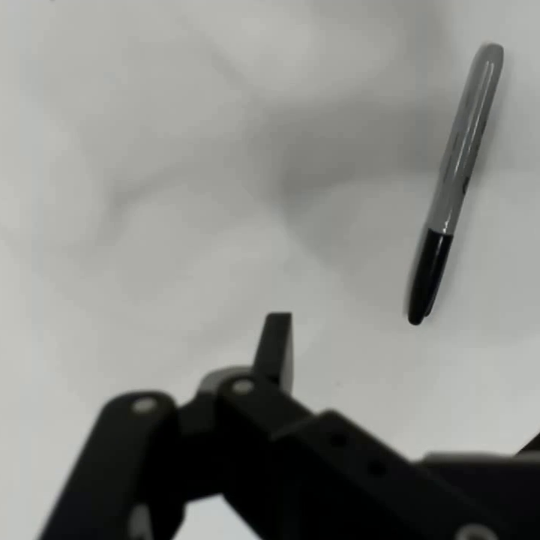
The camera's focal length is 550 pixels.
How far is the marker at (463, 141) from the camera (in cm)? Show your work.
Physical size ≈ 13.8 cm
Edges: (412, 323), (492, 43)
Size in the image = √((492 − 412)² + (323 − 43)²) = 291 px
Distance from the camera = focal length × physical size ÷ size in the image = 550 × 13.8 ÷ 291 = 26.1 cm
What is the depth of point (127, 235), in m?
0.28
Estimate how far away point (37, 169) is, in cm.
26.4
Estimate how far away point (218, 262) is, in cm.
28.1
